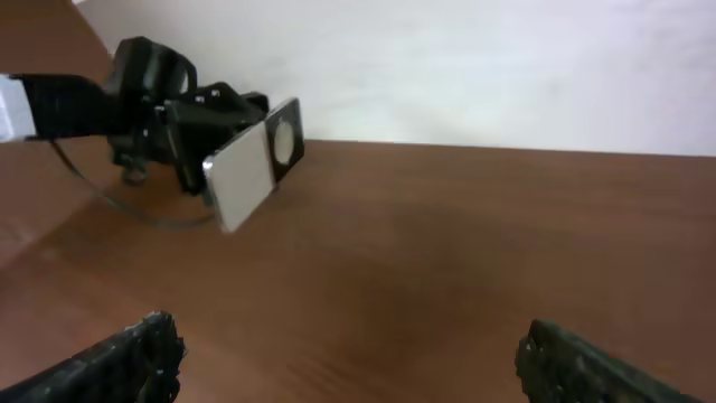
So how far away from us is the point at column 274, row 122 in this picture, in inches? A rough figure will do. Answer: 14 in
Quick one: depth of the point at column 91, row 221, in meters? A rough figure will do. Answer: 0.79 m
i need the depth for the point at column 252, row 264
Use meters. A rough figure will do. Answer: 0.53 m
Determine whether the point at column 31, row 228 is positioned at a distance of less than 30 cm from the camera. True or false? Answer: false
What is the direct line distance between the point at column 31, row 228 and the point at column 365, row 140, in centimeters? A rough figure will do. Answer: 75 cm
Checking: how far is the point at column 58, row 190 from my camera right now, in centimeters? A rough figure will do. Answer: 82 cm
